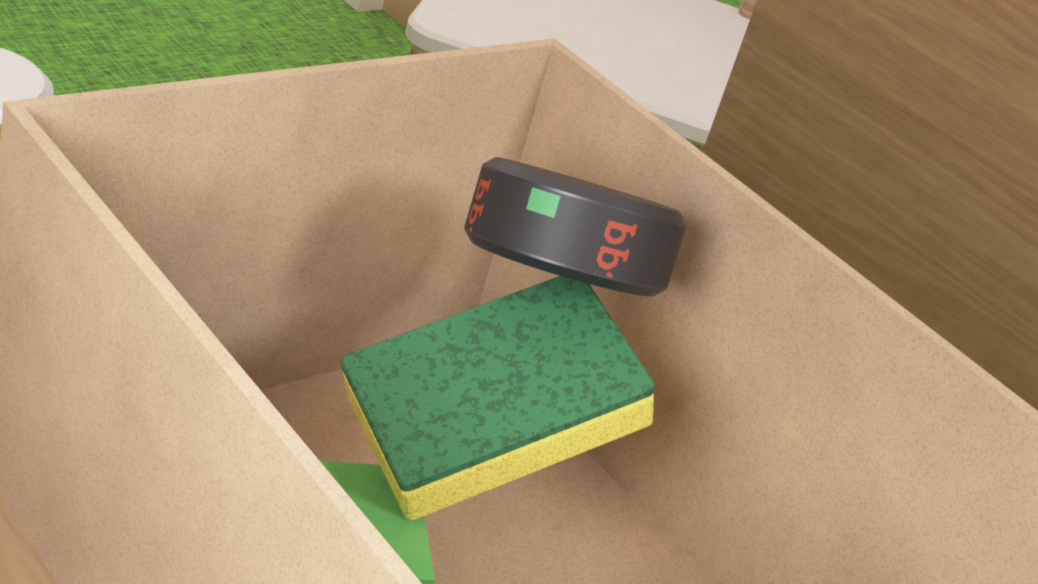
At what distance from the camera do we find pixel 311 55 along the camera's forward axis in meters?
2.791

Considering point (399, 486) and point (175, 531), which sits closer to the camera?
point (175, 531)

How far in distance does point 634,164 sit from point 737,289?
0.075m

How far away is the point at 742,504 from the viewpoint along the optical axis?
2.162ft

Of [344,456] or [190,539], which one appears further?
[344,456]

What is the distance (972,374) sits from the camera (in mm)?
556

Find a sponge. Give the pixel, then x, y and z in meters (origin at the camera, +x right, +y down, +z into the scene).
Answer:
[496, 393], at (-0.008, 0.039, 0.582)

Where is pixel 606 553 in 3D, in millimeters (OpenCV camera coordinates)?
(38, 115, 678)

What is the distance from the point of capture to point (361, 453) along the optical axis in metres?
0.693

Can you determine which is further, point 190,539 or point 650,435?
point 650,435

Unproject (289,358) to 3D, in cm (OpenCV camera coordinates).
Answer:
(-10.6, 3.1, 71.0)

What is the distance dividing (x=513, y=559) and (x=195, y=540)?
0.663 ft

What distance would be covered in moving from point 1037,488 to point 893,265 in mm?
548

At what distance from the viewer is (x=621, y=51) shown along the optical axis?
2002 millimetres

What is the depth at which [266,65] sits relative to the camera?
2.717 meters

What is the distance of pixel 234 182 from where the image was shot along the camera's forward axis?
62.5 cm

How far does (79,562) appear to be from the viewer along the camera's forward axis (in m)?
0.570

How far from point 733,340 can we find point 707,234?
0.046 meters
